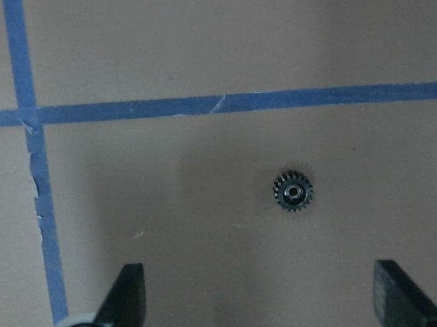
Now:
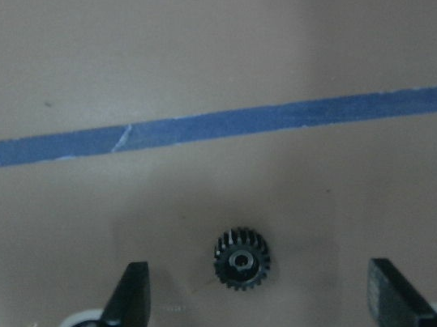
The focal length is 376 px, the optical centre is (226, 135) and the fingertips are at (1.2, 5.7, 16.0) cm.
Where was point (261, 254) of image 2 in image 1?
[307, 187]
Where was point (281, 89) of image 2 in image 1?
[328, 77]
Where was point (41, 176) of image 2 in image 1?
[160, 127]
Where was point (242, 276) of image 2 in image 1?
[293, 202]
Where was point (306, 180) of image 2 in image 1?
[339, 141]
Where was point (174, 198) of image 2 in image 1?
[249, 148]
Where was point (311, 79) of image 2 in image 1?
[348, 72]
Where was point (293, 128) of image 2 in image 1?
[333, 104]
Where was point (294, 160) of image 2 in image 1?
[332, 126]
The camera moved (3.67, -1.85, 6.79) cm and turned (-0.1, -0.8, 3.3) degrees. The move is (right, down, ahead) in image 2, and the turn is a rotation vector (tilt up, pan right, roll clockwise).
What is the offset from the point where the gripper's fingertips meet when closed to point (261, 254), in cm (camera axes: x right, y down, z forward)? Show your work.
Match in image 1: (307, 187)
Lens distortion: small
With the camera's turn undone = (307, 187) rotated by (0.1, 0.8, -3.3) degrees = (315, 182)
Disparity in y = 182 - 254 = -72 px
Pixels from centre = 182 - 135 = 47 px
Depth = (focal length × move down - pixels from centre × move ahead) / disparity = (376 × (-1.85) - 47 × 6.79) / (-72) = (-695.6 - 319.13) / (-72) = -1014.73 / (-72) = 14.1 cm
Right of the camera = (x - centre x) × depth / focal length = (261 - 226) × 14.1 / 376 = 1.3 cm
Down from the camera = (y - centre y) × depth / focal length = (254 - 135) × 14.1 / 376 = 4.5 cm
Offset = (right, down, depth) - fingertips = (1.3, 4.5, 14.1) - (1.2, 5.7, 16.0) = (0.1, -1.2, -1.9) cm
Between the fingers? maybe
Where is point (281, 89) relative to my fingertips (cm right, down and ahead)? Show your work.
Match in image 1: (328, 77)
Lens distortion: small
With the camera's turn undone = (328, 77) rotated by (0.1, 0.8, -3.3) degrees = (330, 70)
Disparity in x = 330 - 281 = 49 px
Pixels from centre = 330 - 226 = 104 px
Depth = (focal length × move right - pixels from centre × move ahead) / disparity = (376 × 3.67 - 104 × 6.79) / 49 = (1379.92 - 706.16) / 49 = 673.76 / 49 = 13.8 cm
Right of the camera = (x - centre x) × depth / focal length = (281 - 226) × 13.8 / 376 = 2.0 cm
Down from the camera = (y - centre y) × depth / focal length = (89 - 135) × 13.8 / 376 = -1.7 cm
Offset = (right, down, depth) - fingertips = (2.0, -1.7, 13.8) - (1.2, 5.7, 16.0) = (0.8, -7.4, -2.2) cm
Between the fingers? no
